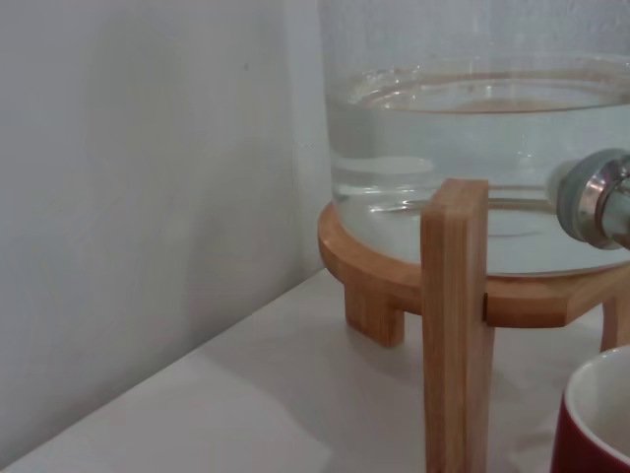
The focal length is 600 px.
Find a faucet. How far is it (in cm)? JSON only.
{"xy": [596, 197], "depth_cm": 19.2}
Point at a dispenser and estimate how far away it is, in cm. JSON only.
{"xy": [472, 148], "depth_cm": 21.1}
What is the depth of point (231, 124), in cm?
36.7
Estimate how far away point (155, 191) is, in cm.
33.6
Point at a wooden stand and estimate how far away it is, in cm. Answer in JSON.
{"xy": [455, 326], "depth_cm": 19.0}
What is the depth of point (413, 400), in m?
0.315
